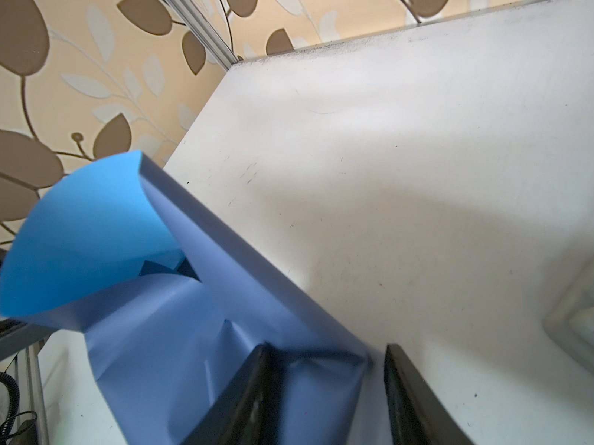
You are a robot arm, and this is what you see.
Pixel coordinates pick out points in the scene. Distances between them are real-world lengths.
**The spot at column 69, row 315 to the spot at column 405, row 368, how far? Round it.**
0.16 m

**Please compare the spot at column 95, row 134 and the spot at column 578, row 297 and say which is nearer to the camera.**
the spot at column 578, row 297

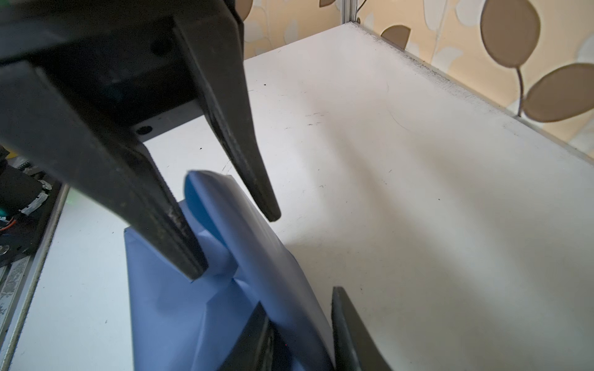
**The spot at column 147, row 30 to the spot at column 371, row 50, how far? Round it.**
0.53 m

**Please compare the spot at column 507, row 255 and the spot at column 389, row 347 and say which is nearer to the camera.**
the spot at column 389, row 347

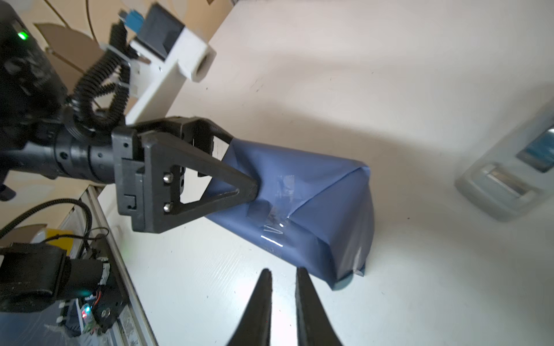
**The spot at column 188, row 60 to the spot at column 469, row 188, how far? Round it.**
0.28 m

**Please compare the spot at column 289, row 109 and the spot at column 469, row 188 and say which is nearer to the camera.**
the spot at column 469, row 188

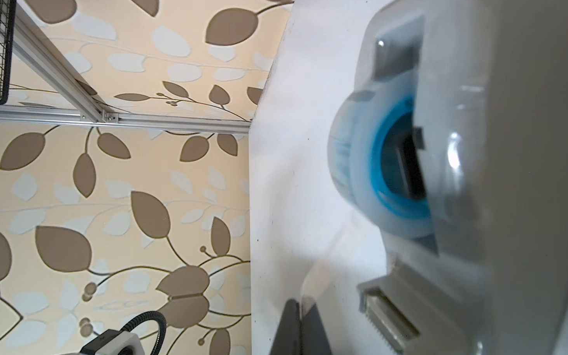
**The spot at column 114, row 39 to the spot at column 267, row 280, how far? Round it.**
0.50 m

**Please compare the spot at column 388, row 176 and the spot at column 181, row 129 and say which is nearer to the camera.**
the spot at column 388, row 176

